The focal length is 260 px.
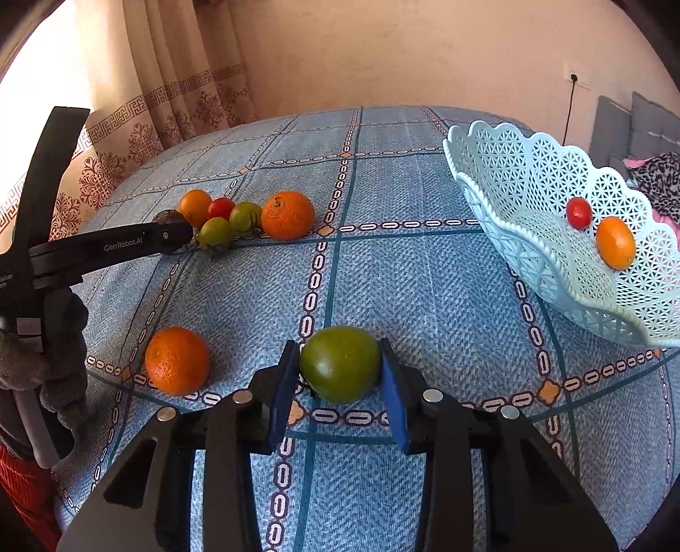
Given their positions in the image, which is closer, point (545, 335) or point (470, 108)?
point (545, 335)

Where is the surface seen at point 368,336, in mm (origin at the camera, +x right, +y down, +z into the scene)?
(13, 24, 108)

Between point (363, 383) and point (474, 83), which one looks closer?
point (363, 383)

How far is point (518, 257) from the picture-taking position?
0.085 m

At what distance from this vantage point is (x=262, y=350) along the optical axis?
13.6 centimetres

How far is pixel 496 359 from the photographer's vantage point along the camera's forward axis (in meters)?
0.108

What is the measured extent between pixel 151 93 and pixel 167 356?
0.754 meters

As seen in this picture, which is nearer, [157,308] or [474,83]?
[157,308]

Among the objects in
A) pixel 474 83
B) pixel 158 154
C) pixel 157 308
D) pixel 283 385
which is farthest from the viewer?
pixel 474 83

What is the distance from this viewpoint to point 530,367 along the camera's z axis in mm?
99

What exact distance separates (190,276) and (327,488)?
0.570 feet

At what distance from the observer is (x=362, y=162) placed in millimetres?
257

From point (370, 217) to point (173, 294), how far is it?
164 mm

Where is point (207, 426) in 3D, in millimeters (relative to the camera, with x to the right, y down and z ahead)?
(-37, 42, 59)

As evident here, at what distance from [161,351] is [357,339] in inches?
3.89

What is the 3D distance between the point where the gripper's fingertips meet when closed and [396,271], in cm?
6.2

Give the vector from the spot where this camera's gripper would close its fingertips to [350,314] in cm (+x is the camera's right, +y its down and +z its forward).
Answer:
(0.6, -1.8, 1.5)

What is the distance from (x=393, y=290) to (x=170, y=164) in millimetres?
464

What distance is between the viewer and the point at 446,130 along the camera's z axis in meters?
0.289

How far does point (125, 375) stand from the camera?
0.424 ft

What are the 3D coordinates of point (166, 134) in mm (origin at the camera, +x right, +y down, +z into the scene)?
(-481, -411, 536)

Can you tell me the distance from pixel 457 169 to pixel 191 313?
187 millimetres

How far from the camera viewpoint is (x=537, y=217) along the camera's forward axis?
16.0 centimetres

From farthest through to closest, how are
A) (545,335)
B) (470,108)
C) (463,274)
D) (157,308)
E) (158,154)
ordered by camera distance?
(470,108), (158,154), (157,308), (463,274), (545,335)

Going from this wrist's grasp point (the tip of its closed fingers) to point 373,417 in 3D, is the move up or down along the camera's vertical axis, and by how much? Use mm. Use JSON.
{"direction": "down", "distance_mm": 26}

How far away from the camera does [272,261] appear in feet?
0.593

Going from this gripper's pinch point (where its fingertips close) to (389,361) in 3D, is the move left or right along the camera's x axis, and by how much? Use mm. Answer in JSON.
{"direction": "right", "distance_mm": 20}
